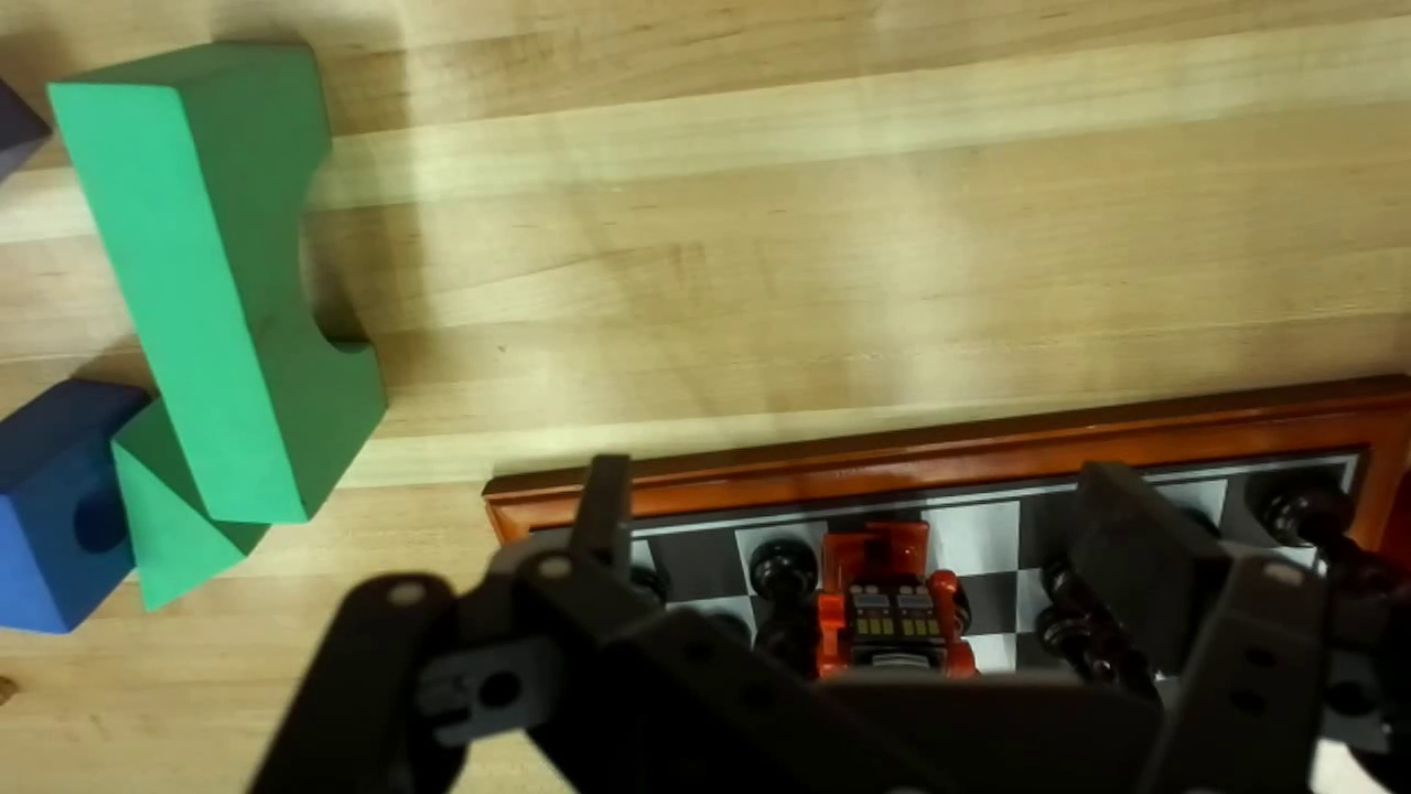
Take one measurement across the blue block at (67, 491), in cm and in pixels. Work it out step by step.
True span ≈ 10.6 cm
Edge pixels: (52, 633), (79, 379)
Span in the image = √((79 - 52)² + (633 - 379)²) = 255 px
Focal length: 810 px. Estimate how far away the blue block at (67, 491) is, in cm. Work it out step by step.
Distance = focal length × true span / span in the image = 810 × 10.6 / 255 = 33.7 cm
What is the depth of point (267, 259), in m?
0.256
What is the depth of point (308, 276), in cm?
32.1
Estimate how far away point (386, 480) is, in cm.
37.4
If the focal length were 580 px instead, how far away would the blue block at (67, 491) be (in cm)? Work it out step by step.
Distance = focal length × true span / span in the image = 580 × 10.6 / 255 = 24.1 cm
